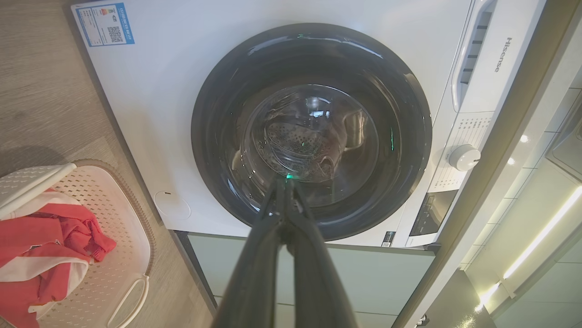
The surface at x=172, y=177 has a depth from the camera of 60cm.
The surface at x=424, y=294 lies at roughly 72cm from the camera.
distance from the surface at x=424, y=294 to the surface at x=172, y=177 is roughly 87cm
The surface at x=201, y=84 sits 44cm from the camera.
